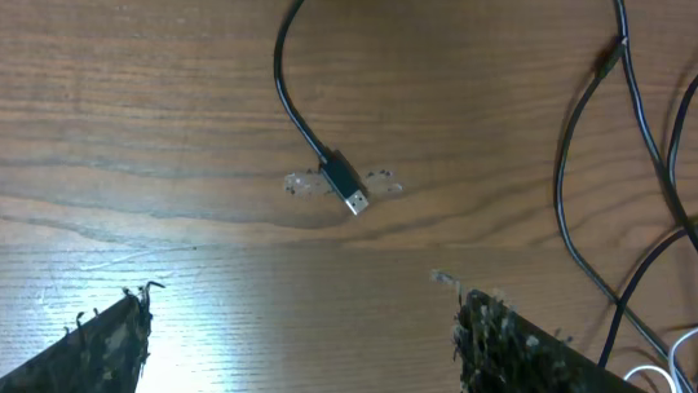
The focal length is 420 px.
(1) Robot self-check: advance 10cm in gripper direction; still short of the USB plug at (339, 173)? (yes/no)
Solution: Yes
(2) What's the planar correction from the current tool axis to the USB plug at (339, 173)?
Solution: Right 3.1cm and down 3.7cm
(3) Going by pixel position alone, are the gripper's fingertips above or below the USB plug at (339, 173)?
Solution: Below
